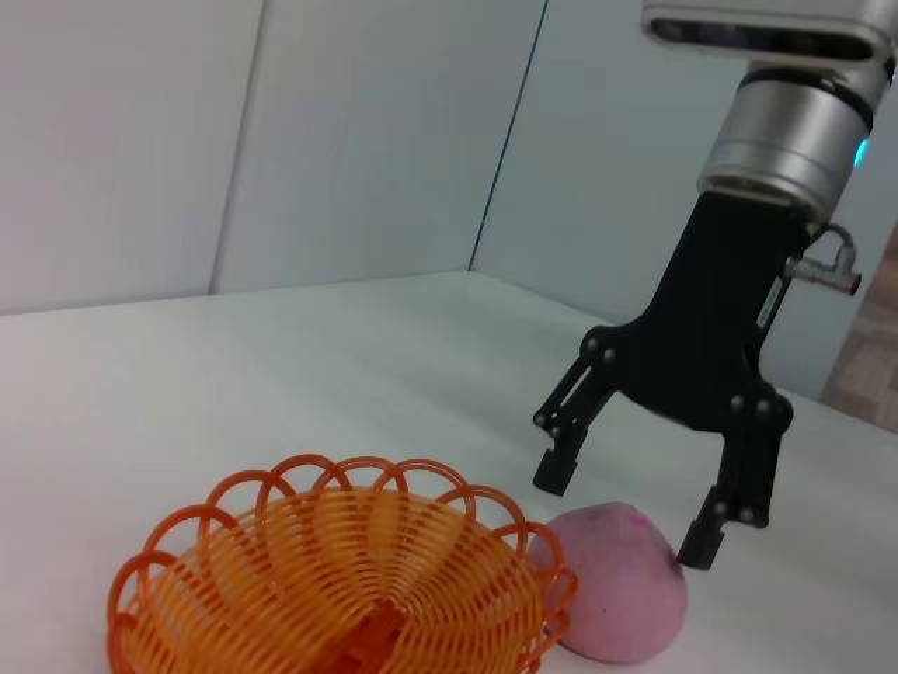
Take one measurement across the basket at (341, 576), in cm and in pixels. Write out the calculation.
Actual span ≈ 14.2 cm
Opposite edges: (126, 564), (563, 564)
Span in the image = 563 - 126 = 437 px
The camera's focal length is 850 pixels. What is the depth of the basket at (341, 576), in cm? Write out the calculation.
Depth = focal length * actual span / span in the image = 850 * 14.2 / 437 = 27.6 cm
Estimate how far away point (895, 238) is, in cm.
73.1
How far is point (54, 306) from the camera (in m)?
0.502
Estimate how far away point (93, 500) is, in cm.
33.3
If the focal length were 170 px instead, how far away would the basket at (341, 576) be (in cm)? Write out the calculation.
Depth = focal length * actual span / span in the image = 170 * 14.2 / 437 = 5.5 cm
